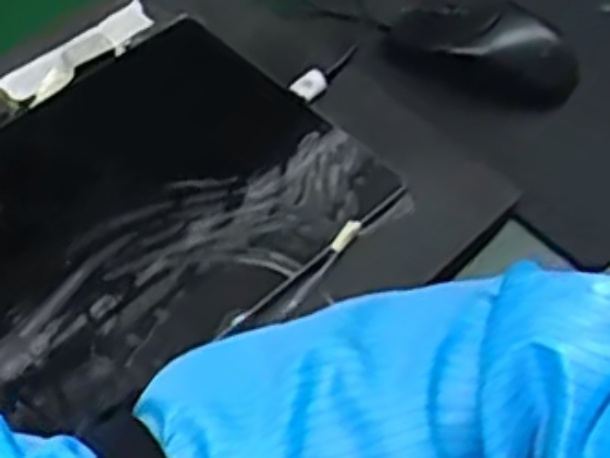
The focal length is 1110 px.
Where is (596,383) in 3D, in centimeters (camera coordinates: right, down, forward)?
(9.4, 5.0, 36.8)

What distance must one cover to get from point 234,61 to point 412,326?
0.259 m

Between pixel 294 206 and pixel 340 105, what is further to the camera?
pixel 340 105

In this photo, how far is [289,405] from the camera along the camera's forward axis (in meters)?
0.380

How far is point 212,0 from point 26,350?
9.94 inches

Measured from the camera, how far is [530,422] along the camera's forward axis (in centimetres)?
38.4

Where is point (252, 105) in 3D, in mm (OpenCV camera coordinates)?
(-30, -70, 637)

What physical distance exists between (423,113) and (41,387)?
295 mm

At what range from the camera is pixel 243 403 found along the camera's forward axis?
38.9cm

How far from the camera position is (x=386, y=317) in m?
0.419

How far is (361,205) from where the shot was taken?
57.7 centimetres

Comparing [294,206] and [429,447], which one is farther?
[294,206]

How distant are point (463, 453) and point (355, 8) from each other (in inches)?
14.72

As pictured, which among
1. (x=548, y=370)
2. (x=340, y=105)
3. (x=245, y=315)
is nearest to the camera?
(x=548, y=370)

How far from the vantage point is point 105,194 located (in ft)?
2.359

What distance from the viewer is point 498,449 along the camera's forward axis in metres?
0.391

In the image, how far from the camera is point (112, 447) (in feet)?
1.297

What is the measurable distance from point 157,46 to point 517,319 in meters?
0.318

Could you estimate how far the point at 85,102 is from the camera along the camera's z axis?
26.56 inches

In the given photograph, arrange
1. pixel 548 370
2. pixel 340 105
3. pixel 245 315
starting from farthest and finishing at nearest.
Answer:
pixel 340 105
pixel 245 315
pixel 548 370

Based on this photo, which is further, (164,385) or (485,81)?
(485,81)

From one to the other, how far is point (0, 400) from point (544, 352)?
234 mm

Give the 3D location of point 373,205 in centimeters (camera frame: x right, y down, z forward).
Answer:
(3.5, -1.2, 57.8)
